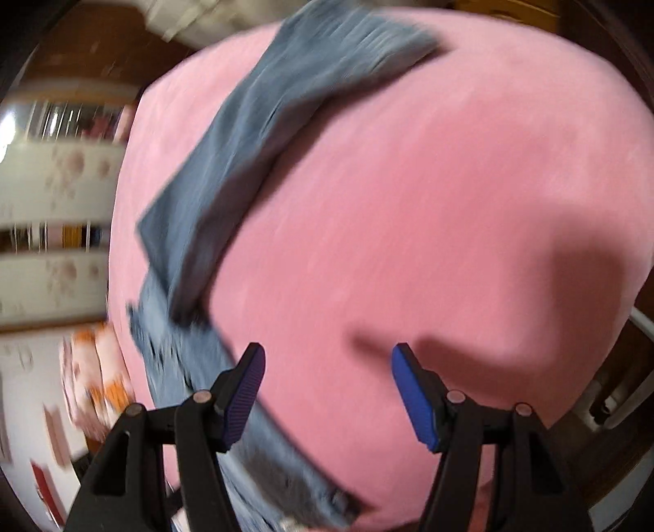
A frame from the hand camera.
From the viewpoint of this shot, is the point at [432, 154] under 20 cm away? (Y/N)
Y.

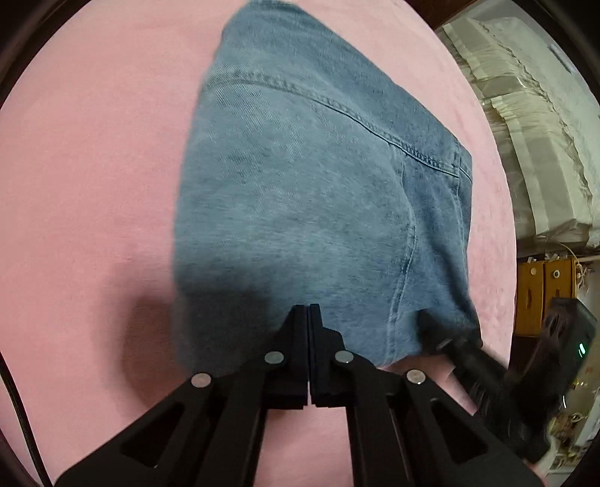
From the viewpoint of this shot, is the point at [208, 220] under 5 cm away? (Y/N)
N.

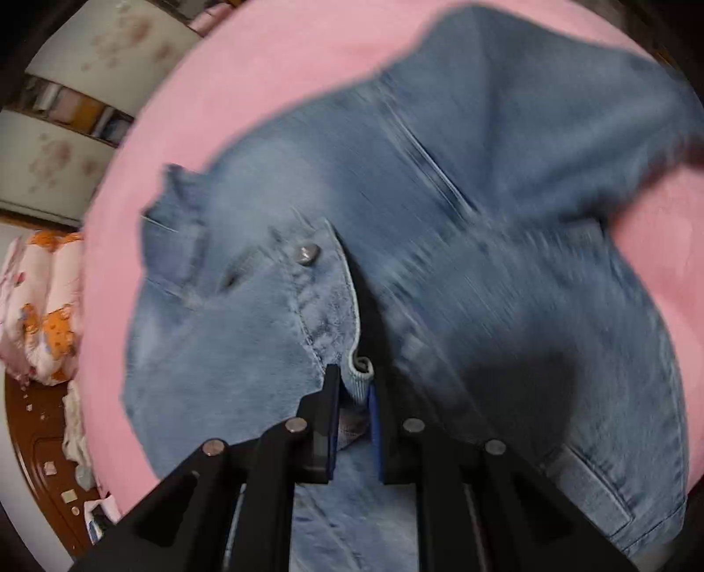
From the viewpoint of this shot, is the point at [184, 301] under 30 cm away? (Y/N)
Y.

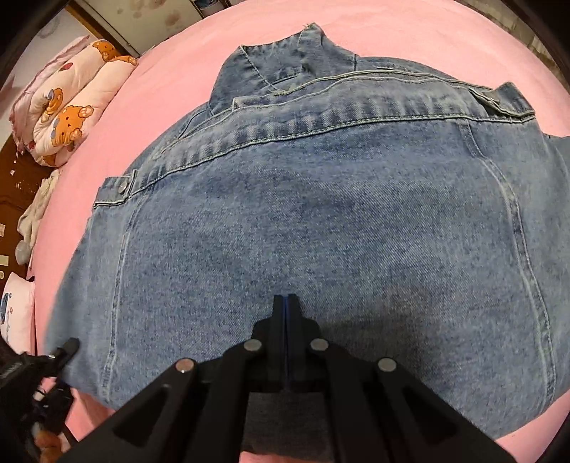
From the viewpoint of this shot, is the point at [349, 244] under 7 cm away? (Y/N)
N.

